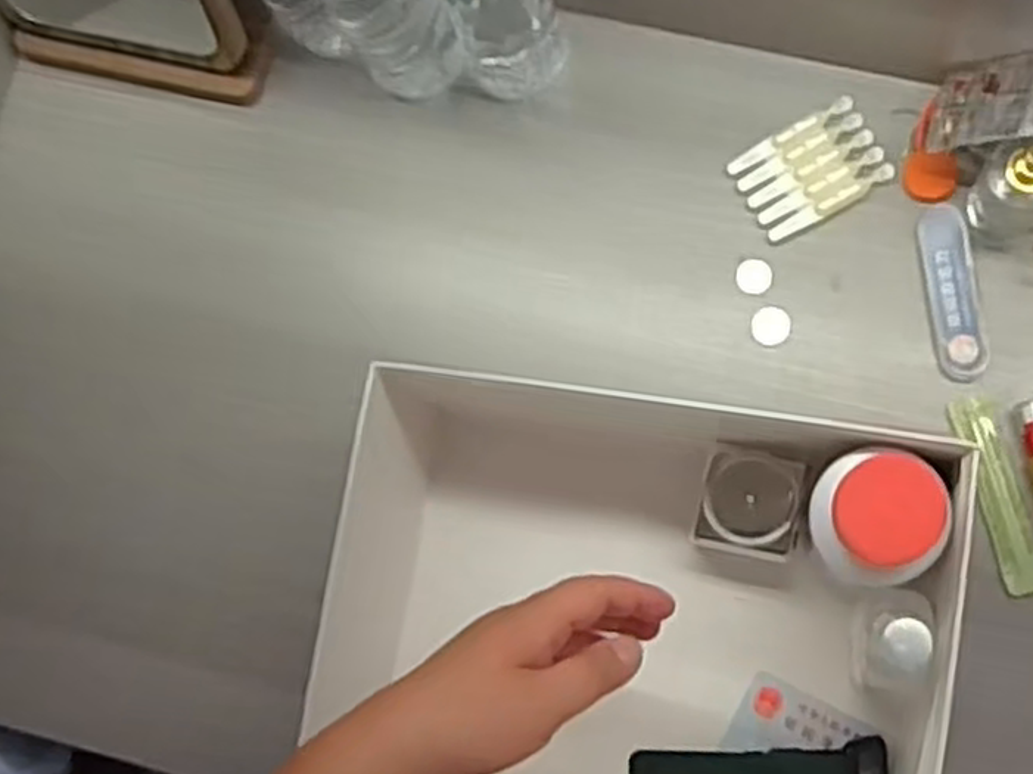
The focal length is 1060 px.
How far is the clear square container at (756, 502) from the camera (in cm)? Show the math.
Opposite edges: (763, 450), (742, 555)
Real size ~ 5.8 cm
Size in pixels = sqrt((763 - 742)**2 + (555 - 450)**2) = 107 px
Distance = focal length * real size / size in pixels = 1060 * 5.8 / 107 = 57.5 cm
